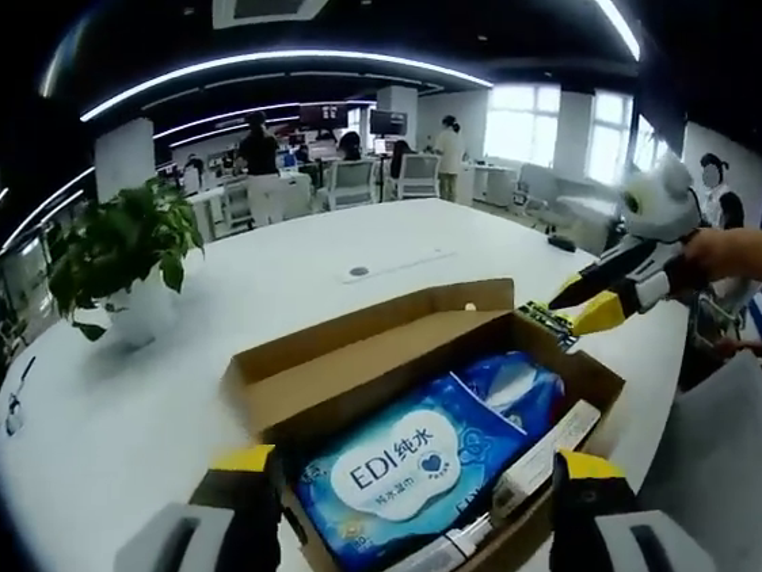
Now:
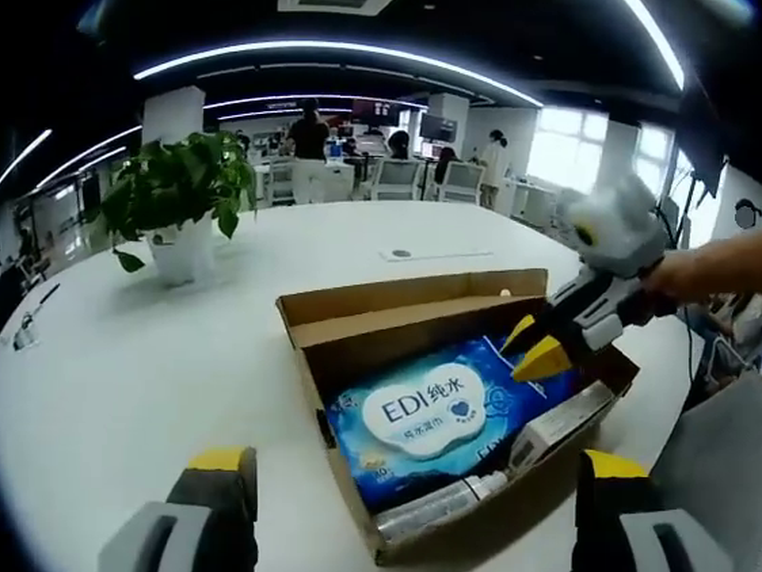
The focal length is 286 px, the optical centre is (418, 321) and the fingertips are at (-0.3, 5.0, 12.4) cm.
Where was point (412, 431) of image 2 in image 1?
[384, 496]
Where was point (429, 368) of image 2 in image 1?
[394, 420]
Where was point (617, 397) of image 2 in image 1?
[603, 417]
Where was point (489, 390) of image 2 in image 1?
[462, 433]
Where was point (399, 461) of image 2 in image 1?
[377, 525]
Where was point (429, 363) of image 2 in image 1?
[393, 415]
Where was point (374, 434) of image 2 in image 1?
[347, 503]
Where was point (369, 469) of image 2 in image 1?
[349, 539]
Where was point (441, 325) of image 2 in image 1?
[403, 369]
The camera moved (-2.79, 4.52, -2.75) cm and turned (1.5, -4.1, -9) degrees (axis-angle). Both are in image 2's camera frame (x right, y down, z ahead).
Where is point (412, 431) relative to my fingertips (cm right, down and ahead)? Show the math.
In image 1: (384, 496)
Lens distortion: too large to triangulate
Depth by eye ≈ 21.1 cm
Right of the camera ≈ -0.5 cm
Down from the camera ≈ 8.6 cm
From the fingertips = (right, down, depth) - fingertips = (-0.5, 8.6, 21.1) - (-0.3, 5.0, 12.4) = (-0.2, 3.6, 8.7) cm
Would closing now pinch that exact spot? no
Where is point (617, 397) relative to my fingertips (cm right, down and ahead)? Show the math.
In image 1: (603, 417)
Lens distortion: too large to triangulate
Depth by eye ≈ 22.4 cm
Right of the camera ≈ 19.5 cm
Down from the camera ≈ 7.5 cm
From the fingertips = (right, down, depth) - fingertips = (19.5, 7.5, 22.4) - (-0.3, 5.0, 12.4) = (19.8, 2.5, 10.0) cm
Would closing now pinch that exact spot? no
